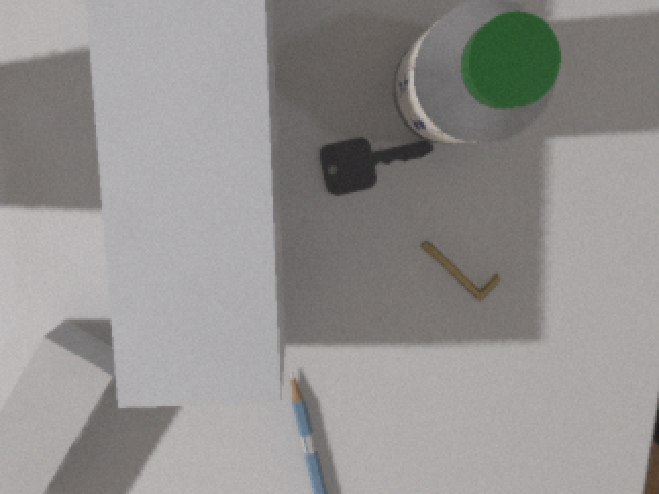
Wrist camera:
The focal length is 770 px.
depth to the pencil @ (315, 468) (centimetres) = 38.8
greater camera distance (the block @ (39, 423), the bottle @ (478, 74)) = block
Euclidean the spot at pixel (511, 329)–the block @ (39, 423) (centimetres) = 23.3
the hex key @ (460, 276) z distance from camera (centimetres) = 38.1
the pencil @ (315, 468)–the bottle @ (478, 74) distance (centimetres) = 22.2
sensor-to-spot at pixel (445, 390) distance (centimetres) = 39.2
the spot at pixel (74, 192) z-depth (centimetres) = 37.3
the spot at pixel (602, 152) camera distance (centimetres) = 38.0
